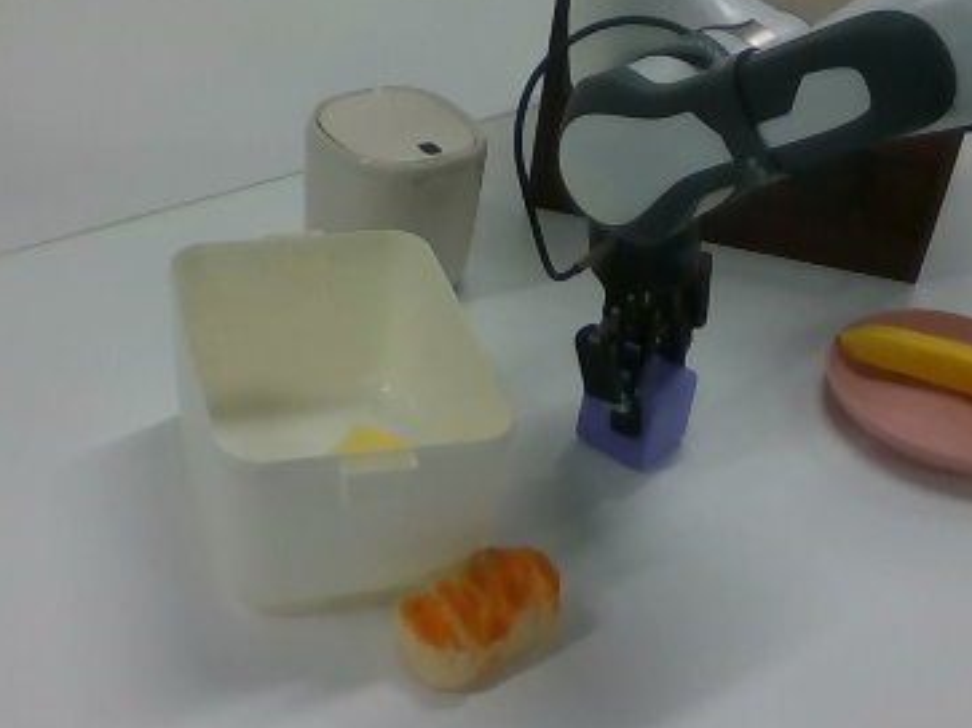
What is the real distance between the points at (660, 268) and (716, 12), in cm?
19.4
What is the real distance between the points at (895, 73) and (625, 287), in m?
0.35
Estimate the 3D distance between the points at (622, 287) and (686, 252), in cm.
4.8
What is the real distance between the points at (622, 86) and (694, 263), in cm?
23.1
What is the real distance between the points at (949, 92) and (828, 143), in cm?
6.4
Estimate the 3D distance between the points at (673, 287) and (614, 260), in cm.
4.4
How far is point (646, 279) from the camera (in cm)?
107.4
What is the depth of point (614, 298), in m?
1.09
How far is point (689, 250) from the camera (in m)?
1.07
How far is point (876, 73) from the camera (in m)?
0.76
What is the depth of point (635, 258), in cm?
106.6
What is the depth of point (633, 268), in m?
1.07
